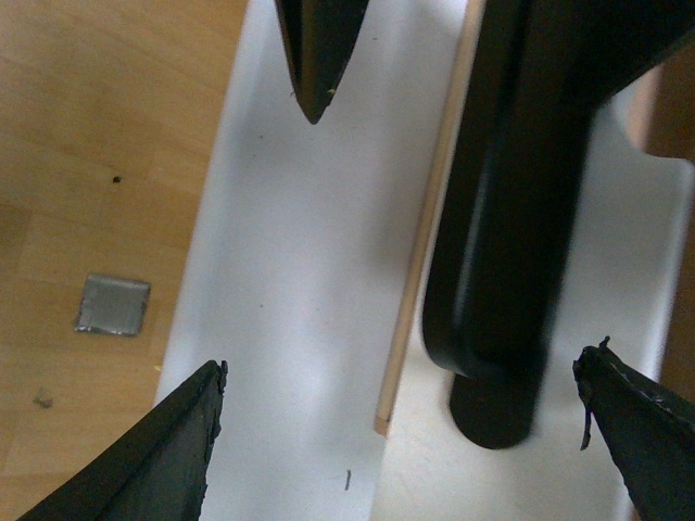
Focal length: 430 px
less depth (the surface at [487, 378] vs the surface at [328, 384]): surface at [487, 378]
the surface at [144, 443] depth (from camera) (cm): 7.2
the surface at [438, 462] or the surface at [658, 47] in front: surface at [658, 47]
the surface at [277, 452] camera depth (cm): 27.5
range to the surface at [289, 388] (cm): 27.6
